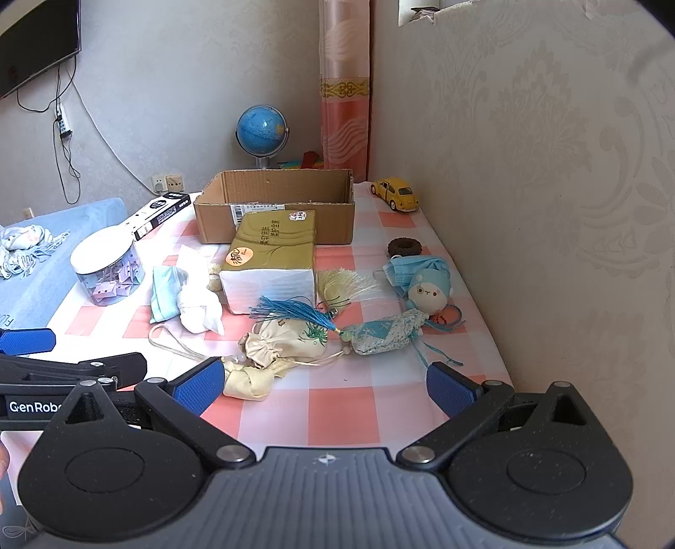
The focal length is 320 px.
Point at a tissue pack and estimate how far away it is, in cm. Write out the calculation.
Position in the image: (270, 254)
Edge pixels: (224, 262), (313, 262)
Apparent size = 313 - 224 = 89 px
True size ≈ 9.2 cm
Distance from the camera = focal length × true size / apparent size = 320 × 9.2 / 89 = 33.1 cm
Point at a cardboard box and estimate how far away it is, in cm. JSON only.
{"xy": [235, 193], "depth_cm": 52.5}
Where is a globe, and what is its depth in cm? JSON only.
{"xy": [261, 126], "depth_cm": 106.5}
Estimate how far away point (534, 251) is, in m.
0.241
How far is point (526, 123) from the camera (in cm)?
22.2
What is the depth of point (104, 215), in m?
0.795
